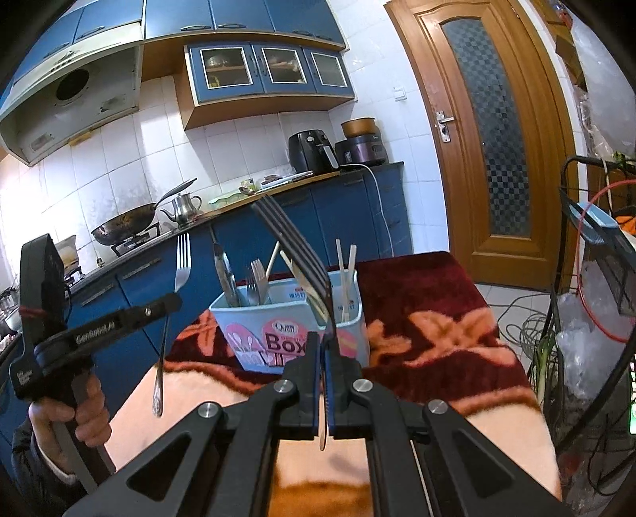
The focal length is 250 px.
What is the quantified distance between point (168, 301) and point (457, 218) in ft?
4.73

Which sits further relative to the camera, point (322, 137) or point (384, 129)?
point (384, 129)

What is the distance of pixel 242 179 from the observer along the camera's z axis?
51.45 inches

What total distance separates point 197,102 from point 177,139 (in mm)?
317

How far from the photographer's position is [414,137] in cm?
124.8

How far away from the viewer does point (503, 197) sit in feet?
3.22

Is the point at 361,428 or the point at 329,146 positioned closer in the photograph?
the point at 361,428

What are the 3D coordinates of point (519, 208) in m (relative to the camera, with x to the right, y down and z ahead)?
(1.073, -0.360, 0.938)

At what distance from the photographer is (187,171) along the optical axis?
110.0 cm

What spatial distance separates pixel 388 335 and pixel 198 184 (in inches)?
49.83

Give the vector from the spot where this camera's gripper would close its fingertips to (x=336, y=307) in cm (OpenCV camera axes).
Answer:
(2.2, 0.4, 18.5)

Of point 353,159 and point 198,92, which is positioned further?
point 353,159

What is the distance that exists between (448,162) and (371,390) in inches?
55.33

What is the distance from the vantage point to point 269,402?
0.230 feet

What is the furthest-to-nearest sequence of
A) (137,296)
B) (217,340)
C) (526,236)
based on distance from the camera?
(526,236) → (137,296) → (217,340)

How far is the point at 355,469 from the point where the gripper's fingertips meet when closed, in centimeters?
14.2

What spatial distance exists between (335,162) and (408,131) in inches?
21.86

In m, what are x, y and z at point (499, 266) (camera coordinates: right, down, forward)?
(1.050, -0.058, 1.133)

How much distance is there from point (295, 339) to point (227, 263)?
0.497ft

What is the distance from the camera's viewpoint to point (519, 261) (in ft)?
3.35

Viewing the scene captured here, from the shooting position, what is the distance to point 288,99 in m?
1.14

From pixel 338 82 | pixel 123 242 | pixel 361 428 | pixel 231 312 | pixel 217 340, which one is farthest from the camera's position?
pixel 338 82

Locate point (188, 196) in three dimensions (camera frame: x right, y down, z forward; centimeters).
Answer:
(-66.0, -40.3, 106.2)

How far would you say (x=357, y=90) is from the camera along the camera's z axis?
1.32 m

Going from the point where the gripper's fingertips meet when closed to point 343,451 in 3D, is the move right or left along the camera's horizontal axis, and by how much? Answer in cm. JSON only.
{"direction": "right", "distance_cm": 2.2}

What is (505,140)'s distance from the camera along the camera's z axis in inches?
32.20

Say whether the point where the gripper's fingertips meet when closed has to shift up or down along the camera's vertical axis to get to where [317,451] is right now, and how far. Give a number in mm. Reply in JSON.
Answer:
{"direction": "down", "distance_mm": 132}
